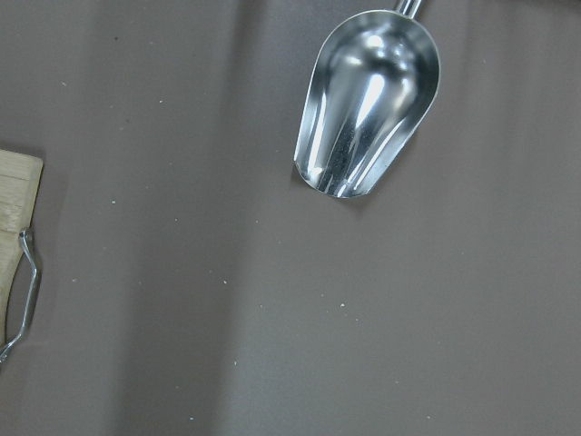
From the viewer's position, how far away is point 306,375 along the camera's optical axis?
350mm

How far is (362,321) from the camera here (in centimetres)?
35.2

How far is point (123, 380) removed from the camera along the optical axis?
1.145 feet

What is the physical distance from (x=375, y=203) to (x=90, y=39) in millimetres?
282

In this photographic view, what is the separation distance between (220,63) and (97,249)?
0.19 m

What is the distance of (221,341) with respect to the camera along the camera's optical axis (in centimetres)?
35.1

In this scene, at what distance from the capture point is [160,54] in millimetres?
359

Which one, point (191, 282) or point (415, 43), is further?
point (191, 282)

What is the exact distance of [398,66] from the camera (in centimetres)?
33.4

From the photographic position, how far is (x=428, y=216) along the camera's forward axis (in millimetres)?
356

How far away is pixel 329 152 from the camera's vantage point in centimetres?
34.2

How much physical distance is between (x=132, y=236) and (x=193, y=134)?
10.0 centimetres

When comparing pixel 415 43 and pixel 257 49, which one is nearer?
pixel 415 43

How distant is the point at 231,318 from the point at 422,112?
0.23 meters

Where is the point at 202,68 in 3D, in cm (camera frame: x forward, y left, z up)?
(35.9, 7.6, 12.7)

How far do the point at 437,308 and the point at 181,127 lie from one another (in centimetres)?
26.5

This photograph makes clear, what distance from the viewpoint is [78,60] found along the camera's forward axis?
35.9 centimetres

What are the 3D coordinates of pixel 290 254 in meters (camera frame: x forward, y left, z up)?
(0.354, 0.001, -0.032)

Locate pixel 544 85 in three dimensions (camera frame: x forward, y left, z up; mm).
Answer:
(361, -218, 113)

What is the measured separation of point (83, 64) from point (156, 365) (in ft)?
0.86
